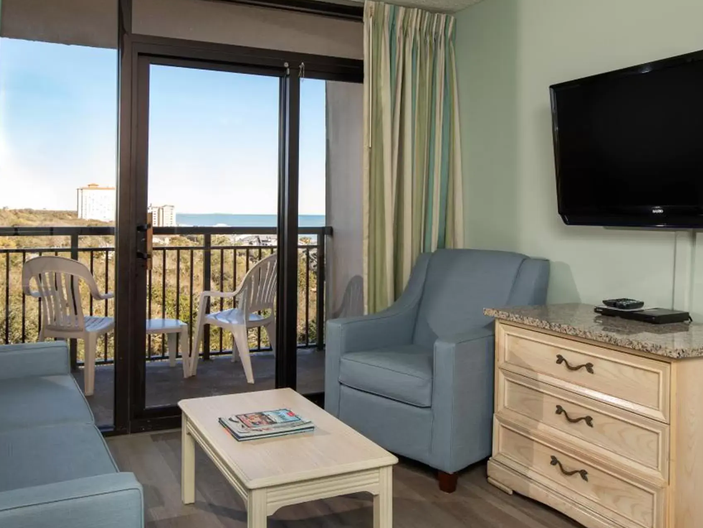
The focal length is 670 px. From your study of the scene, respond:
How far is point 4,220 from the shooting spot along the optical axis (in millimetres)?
3940

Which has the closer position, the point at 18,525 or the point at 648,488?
the point at 18,525

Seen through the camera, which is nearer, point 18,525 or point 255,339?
point 18,525

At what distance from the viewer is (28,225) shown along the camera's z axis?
13.2 ft

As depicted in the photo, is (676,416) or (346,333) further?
(346,333)

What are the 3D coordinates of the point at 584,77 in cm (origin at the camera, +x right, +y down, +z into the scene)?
(106, -86, 318)

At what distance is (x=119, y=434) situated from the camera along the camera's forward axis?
11.2 feet

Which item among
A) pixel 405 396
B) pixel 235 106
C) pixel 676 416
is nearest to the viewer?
pixel 676 416

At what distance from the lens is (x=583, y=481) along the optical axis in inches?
105

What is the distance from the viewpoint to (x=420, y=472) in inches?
125

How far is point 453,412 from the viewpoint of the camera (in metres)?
2.97

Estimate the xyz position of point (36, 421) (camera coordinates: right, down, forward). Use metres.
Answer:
(-1.08, 0.54, 2.24)

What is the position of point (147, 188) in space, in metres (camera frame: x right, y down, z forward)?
(-1.09, -0.40, 3.44)

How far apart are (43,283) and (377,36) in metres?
2.45

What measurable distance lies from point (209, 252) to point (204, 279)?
0.56 feet

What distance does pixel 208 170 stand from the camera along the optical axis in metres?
3.66

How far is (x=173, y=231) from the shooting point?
3716 millimetres

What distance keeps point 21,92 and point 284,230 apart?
1882mm

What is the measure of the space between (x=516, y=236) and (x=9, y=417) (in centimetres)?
267

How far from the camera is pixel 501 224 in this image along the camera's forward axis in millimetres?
3885

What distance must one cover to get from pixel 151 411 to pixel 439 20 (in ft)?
9.33

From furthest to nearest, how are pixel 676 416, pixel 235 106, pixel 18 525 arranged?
pixel 235 106, pixel 676 416, pixel 18 525

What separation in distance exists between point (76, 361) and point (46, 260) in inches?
31.8
